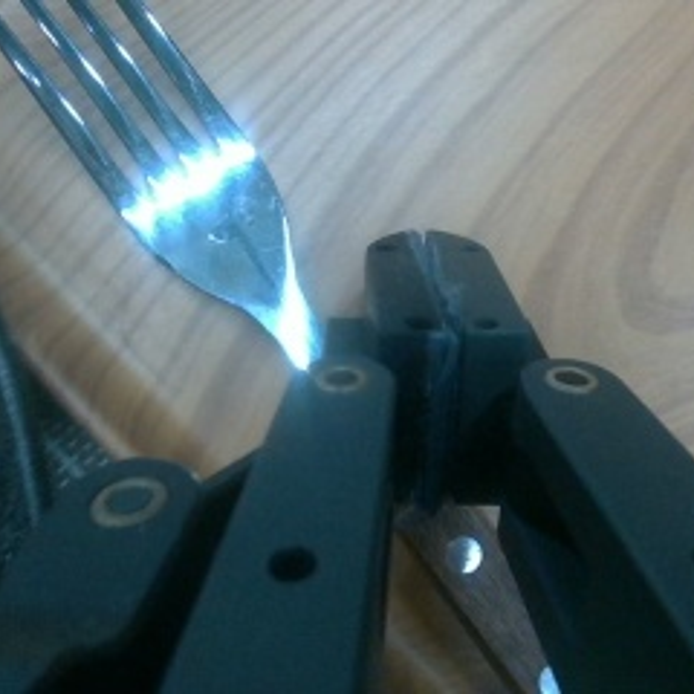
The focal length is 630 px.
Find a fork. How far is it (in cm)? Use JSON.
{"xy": [189, 189], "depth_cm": 10.2}
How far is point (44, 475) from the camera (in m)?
0.084
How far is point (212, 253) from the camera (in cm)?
10.3
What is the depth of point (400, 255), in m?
0.098
